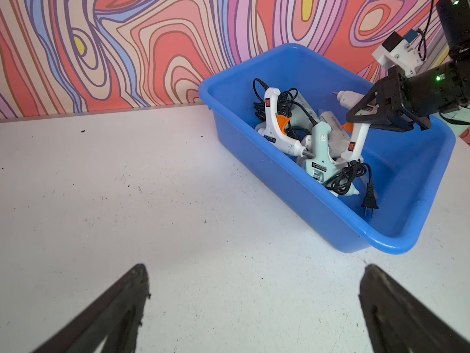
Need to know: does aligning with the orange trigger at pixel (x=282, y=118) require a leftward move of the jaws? No
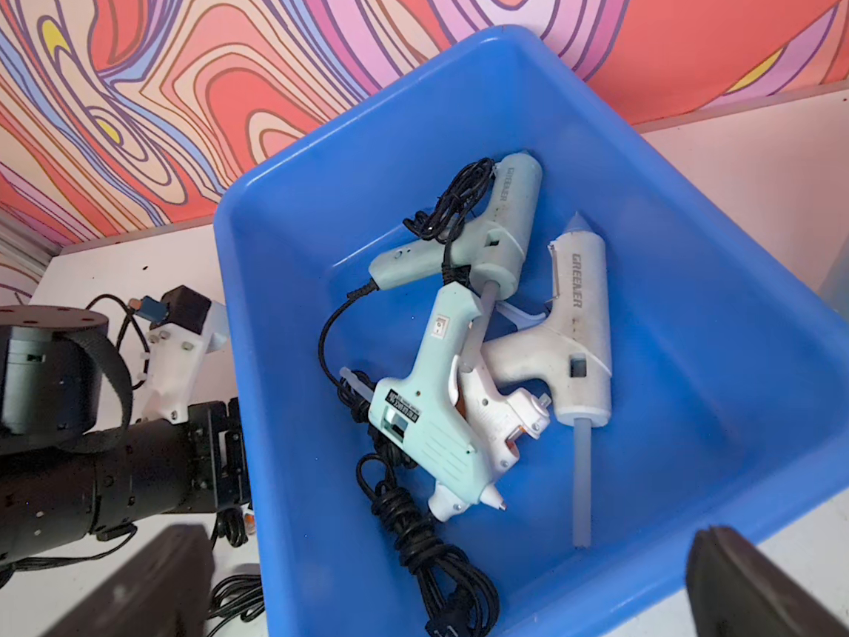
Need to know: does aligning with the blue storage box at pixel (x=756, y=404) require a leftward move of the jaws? No
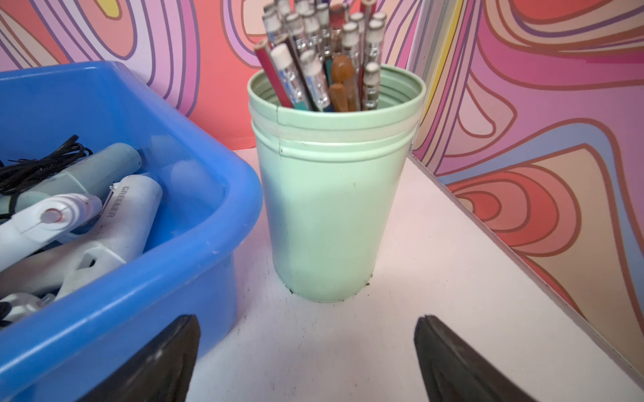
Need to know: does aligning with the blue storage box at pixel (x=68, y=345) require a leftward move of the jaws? Yes
